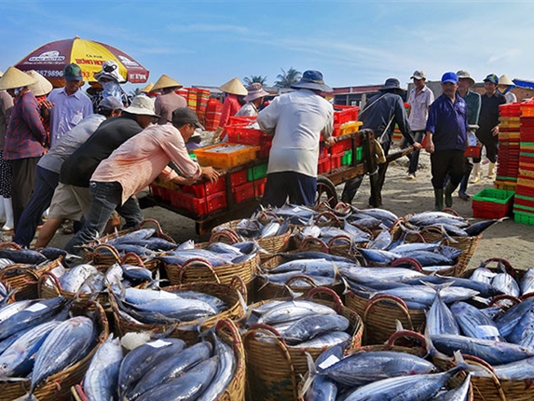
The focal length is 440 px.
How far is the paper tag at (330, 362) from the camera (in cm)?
199.3
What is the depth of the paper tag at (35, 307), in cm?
253.5
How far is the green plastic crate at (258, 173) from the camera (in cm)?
544.5
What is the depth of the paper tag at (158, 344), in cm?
207.6
